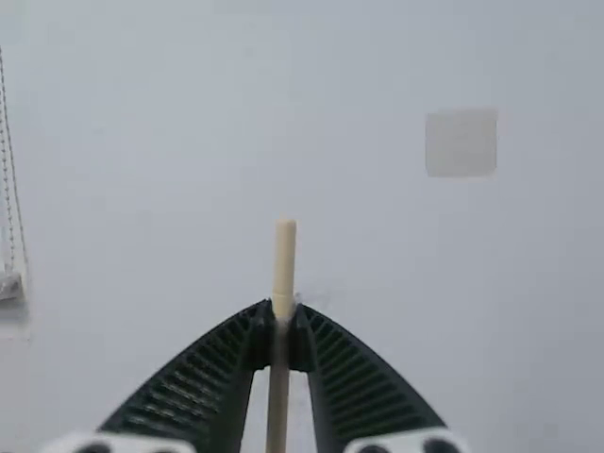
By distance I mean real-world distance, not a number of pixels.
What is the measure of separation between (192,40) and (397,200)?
0.237 metres

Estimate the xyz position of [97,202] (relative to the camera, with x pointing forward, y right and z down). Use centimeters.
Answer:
(43.4, -20.1, -1.9)

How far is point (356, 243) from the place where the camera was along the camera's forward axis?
38.3 cm

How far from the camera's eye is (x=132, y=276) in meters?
0.436

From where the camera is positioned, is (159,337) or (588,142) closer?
(588,142)

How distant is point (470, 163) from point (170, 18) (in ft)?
0.978

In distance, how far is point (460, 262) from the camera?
361 millimetres

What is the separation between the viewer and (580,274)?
0.329 m

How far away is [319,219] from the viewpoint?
389mm

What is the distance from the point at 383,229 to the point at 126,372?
0.998ft

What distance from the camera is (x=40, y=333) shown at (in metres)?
0.469

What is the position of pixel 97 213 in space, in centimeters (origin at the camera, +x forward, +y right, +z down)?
(43.5, -20.2, -0.8)

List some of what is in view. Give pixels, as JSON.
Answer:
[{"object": "held chopstick", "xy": [283, 255]}]

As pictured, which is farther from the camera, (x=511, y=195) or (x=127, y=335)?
(x=127, y=335)

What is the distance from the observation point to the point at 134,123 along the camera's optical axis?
16.40 inches

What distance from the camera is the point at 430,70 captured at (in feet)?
1.169

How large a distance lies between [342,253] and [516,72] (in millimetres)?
203
